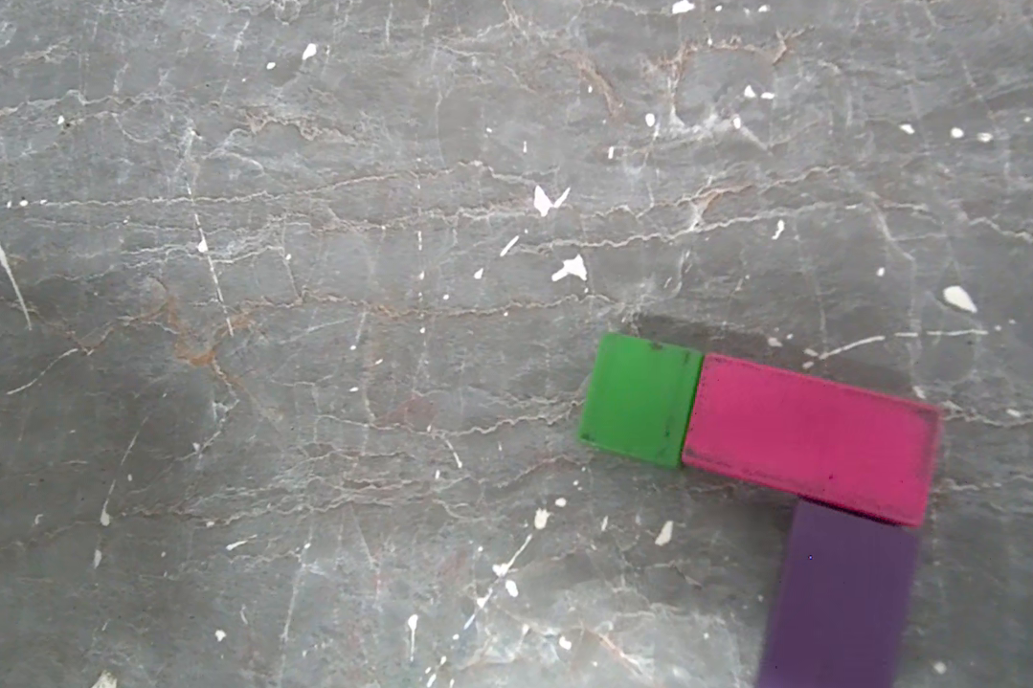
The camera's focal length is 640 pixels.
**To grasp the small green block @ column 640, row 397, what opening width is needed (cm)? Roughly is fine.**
3

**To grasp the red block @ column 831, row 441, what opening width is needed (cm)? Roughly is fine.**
3

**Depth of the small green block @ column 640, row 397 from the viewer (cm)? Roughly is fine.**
18

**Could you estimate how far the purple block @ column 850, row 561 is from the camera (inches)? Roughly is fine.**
6

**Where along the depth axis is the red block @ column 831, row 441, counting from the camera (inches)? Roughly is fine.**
6

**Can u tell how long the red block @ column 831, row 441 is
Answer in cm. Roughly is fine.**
6

